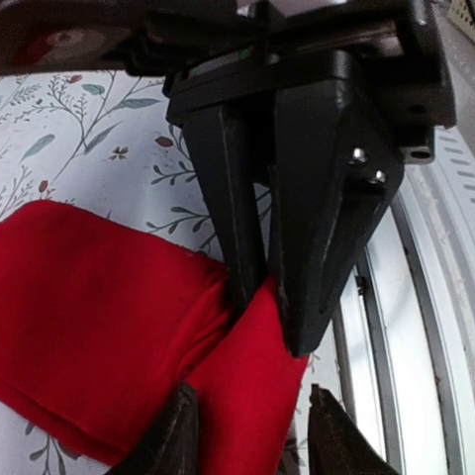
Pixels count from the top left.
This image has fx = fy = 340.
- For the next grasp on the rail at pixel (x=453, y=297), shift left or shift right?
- The rail at pixel (x=453, y=297)? right.
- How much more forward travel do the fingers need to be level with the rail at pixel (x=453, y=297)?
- Around 51 mm forward.
